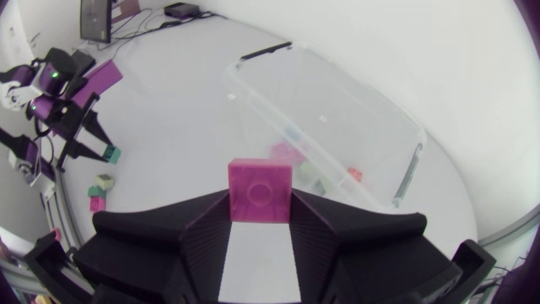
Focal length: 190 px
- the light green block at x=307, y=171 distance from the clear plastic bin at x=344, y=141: 0.162 metres
